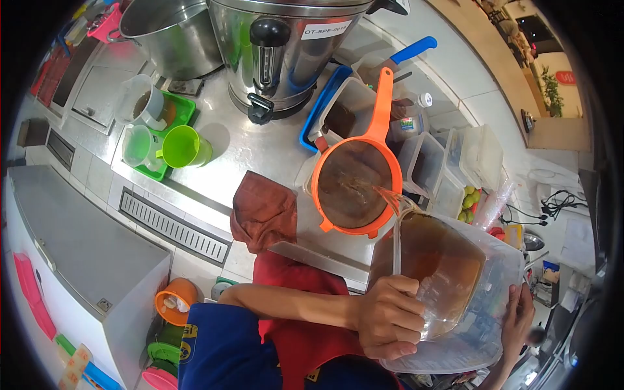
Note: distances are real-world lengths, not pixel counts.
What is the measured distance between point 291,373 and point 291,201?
0.398 meters

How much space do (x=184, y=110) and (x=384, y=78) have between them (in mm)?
506

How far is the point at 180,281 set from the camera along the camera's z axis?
4.392 feet

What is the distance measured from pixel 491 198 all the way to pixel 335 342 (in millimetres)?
807

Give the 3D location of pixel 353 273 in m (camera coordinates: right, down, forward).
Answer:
(0.138, 0.191, 0.583)

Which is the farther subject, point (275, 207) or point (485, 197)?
point (485, 197)

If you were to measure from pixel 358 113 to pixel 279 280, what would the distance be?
50.3cm

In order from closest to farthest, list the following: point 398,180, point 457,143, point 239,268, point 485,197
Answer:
point 398,180 → point 457,143 → point 485,197 → point 239,268

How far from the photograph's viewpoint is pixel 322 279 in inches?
21.15

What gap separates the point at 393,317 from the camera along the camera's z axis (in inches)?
6.74

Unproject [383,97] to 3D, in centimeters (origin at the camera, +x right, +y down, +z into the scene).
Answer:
(13.6, -20.7, 30.1)

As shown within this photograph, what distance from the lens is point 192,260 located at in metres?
1.357

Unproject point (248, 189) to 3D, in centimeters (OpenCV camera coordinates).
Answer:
(-15.6, -5.5, 49.6)

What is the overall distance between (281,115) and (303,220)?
289 millimetres

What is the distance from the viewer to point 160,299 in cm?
116.3

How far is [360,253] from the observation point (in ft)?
1.934

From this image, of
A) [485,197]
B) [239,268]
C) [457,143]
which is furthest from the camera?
[239,268]

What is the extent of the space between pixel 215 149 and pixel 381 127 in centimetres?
40.0

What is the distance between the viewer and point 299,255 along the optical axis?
54.8 cm

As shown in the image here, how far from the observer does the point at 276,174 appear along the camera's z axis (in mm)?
511

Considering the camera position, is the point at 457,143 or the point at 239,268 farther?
the point at 239,268

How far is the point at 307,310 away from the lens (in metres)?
0.269
